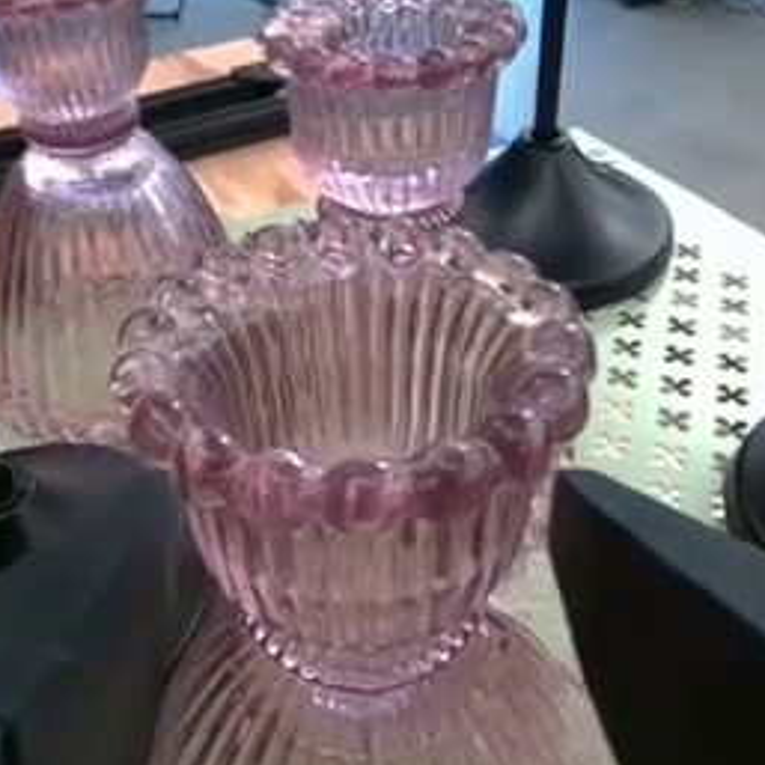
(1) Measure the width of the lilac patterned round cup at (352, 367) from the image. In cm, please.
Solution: About 4.9 cm across.
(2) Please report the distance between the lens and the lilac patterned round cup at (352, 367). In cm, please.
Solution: Approximately 12.4 cm.
